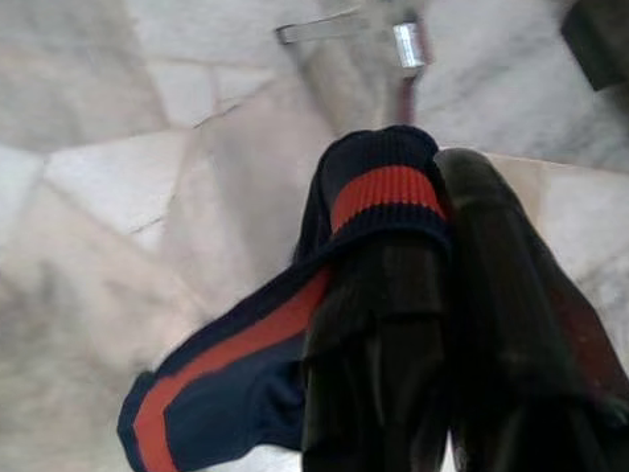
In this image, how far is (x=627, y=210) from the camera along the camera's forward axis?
0.776 m

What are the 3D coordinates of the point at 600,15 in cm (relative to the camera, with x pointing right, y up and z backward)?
(40.4, 31.2, -72.1)

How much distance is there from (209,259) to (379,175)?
62.6 centimetres

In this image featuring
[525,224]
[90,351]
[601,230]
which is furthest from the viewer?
[601,230]

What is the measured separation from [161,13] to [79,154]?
9.14 inches

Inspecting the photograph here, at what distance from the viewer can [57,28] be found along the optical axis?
0.742 m

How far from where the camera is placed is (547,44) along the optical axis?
2.652 ft

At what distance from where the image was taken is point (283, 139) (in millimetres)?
723

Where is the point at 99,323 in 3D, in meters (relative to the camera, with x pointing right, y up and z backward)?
(-0.255, -0.103, -0.658)

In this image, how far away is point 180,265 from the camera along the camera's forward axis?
0.679m

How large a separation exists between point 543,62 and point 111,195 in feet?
2.158

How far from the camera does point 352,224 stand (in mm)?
68

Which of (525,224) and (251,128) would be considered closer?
(525,224)

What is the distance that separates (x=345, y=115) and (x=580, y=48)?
0.387 meters

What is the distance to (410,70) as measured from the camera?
411 mm

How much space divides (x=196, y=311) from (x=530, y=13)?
0.672 m

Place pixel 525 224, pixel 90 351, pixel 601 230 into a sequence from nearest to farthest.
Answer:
1. pixel 525 224
2. pixel 90 351
3. pixel 601 230

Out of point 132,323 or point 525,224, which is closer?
point 525,224

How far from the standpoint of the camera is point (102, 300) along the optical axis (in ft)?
2.176

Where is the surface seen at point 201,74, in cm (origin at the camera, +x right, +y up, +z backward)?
(-15.4, 22.1, -73.2)

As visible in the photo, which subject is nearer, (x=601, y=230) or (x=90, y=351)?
(x=90, y=351)

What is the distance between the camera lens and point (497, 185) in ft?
0.246
